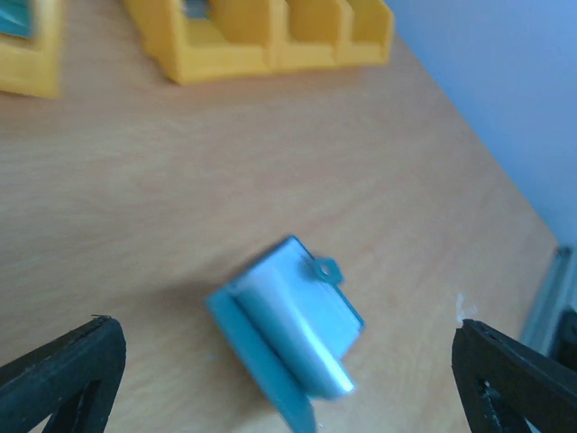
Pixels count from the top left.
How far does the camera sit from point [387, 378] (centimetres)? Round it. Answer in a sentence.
The range from the camera to point [387, 378] is 30 cm.
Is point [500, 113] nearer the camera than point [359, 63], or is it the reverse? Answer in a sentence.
Of point [500, 113] and point [359, 63], the one in front from the camera's view is point [359, 63].
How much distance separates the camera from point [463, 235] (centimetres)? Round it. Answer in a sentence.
The depth of point [463, 235] is 48 cm.
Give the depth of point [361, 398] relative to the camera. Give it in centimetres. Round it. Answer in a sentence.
The range from the camera to point [361, 398] is 28 cm.
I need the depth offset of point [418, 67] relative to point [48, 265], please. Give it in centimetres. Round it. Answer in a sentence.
Point [418, 67] sits deeper in the scene than point [48, 265], by 46 cm.
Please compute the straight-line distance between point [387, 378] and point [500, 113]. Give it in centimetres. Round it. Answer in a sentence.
Measured point to point, point [387, 378] and point [500, 113] are 59 cm apart.
